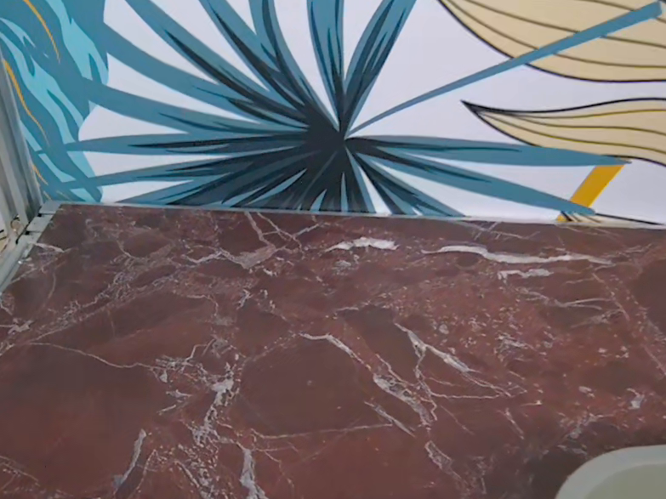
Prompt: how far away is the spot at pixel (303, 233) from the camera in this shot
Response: approximately 49.3cm

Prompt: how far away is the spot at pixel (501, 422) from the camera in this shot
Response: approximately 35.9cm

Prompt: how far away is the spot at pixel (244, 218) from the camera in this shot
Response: approximately 50.6cm

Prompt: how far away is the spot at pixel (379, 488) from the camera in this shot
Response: approximately 31.6cm

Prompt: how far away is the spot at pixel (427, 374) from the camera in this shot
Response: approximately 38.3cm

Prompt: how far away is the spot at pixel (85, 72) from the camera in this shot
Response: approximately 48.4cm

